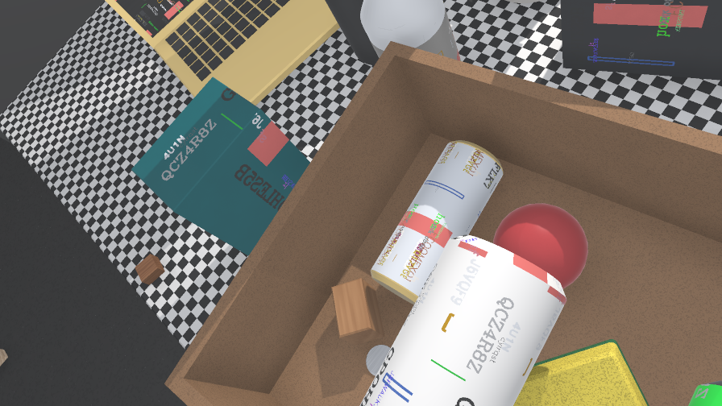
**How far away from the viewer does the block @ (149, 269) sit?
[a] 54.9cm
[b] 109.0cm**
[a]

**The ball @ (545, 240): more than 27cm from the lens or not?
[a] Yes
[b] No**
[a]

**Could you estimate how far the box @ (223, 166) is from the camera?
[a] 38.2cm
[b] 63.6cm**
[a]

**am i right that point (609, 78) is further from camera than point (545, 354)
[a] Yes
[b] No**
[a]

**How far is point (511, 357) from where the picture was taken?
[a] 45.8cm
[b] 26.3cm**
[b]

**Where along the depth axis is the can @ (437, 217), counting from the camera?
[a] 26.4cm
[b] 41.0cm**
[b]

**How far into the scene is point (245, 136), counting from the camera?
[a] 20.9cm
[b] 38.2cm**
[b]

